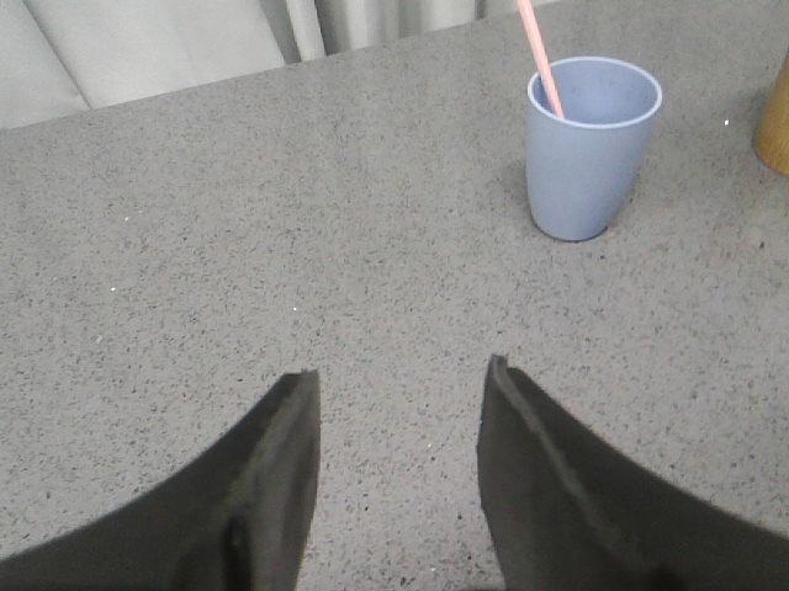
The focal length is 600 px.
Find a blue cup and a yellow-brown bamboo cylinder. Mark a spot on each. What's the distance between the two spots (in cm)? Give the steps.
Blue cup: at (584, 156), depth ≈ 36.0 cm
Yellow-brown bamboo cylinder: at (771, 140), depth ≈ 45.8 cm
Difference across the image ≈ 17.3 cm
Depth difference = 45.8 - 36.0 = 9.8 cm
Total distance = √(difference across the image² + depth difference²) = √(17.3² + 9.8²) = 19.9 cm
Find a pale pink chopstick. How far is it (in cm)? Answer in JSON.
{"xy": [549, 89], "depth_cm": 38.3}
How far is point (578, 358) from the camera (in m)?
0.366
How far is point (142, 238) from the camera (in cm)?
46.8
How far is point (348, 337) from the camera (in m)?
0.388
